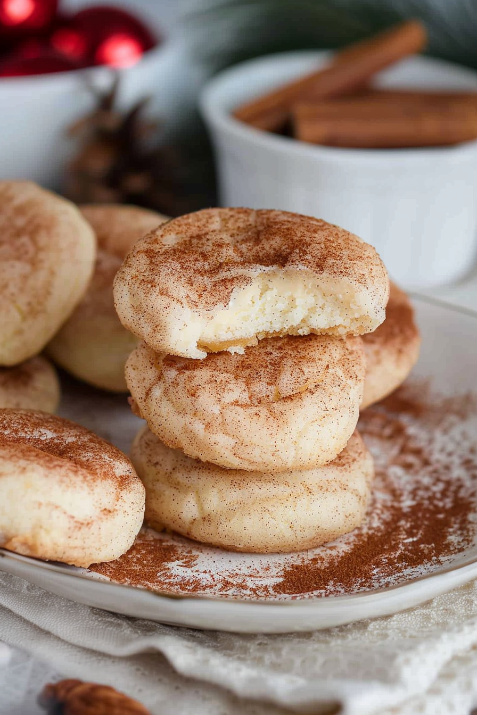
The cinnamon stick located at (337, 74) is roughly 1.1 cm across.
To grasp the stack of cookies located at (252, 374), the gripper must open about 7.1 cm.
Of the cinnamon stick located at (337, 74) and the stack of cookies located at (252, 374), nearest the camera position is the stack of cookies.
